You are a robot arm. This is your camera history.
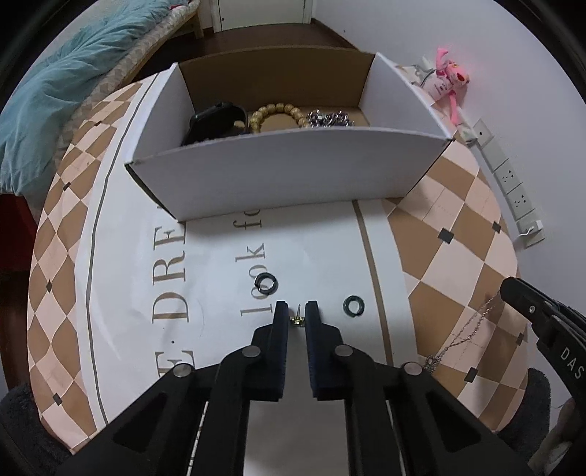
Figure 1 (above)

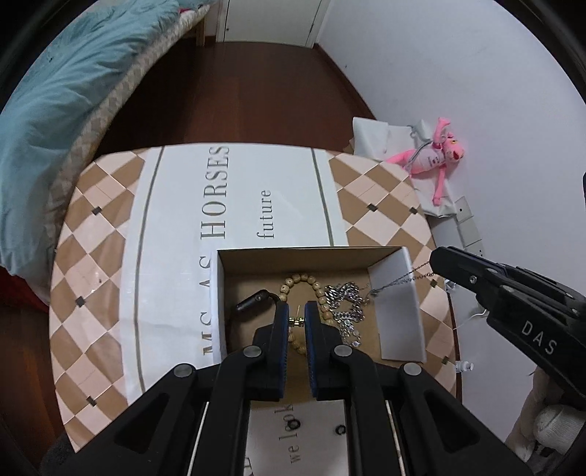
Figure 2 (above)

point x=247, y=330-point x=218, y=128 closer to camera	Point x=247, y=330
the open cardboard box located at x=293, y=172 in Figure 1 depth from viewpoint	0.12 meters
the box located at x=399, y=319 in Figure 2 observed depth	0.21 meters
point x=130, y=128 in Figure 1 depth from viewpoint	0.19 meters
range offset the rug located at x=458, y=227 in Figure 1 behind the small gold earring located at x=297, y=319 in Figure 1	0.03 meters
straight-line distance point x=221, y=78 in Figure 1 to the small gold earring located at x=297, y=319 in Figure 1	0.20 meters
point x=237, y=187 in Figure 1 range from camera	0.12 meters
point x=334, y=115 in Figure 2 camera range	1.10 meters
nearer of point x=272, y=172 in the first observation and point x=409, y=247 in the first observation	Point x=272, y=172 in the first observation
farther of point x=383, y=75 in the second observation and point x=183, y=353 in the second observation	Point x=383, y=75 in the second observation
